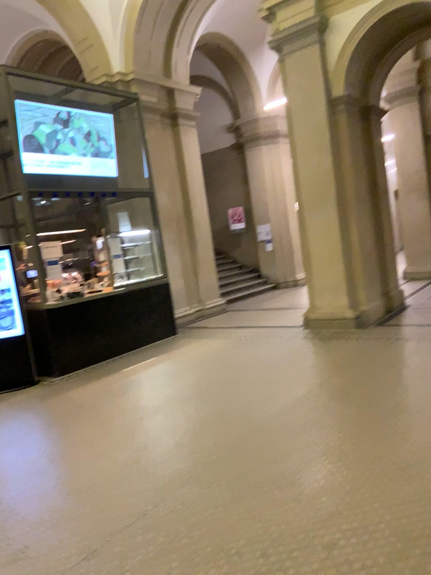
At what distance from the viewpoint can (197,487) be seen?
2.90m

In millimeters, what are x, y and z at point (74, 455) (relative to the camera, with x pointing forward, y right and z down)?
(3611, -1063, 1323)

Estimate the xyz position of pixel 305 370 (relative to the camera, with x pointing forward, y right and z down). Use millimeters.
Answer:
(4965, 946, 931)

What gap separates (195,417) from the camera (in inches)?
159

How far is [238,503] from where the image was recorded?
265 centimetres

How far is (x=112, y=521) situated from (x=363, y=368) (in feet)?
9.70

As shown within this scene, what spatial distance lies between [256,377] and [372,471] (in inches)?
87.4

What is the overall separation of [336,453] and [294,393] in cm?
129

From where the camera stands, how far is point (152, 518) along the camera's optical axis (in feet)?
8.55

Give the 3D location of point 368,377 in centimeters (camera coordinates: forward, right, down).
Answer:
(445, 144, 90)

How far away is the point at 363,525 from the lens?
2.29 metres

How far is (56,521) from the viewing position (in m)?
2.72

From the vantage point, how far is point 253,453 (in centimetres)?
324

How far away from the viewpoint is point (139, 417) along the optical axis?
13.8 ft

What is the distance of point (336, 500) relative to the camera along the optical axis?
254 cm
